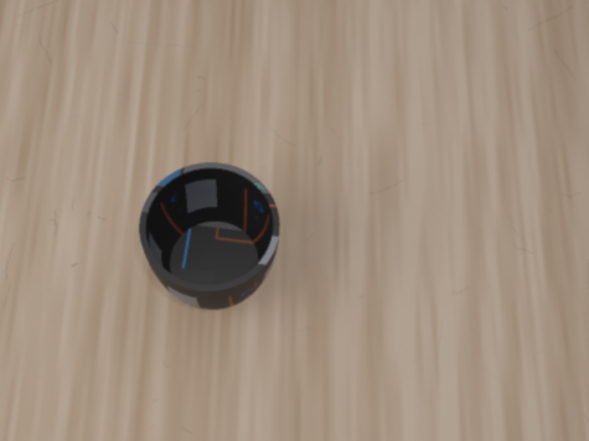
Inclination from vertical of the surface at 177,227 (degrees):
16
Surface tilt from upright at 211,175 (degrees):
1
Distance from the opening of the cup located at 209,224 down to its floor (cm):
3.4
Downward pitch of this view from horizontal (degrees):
66
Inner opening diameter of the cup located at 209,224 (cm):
4.2
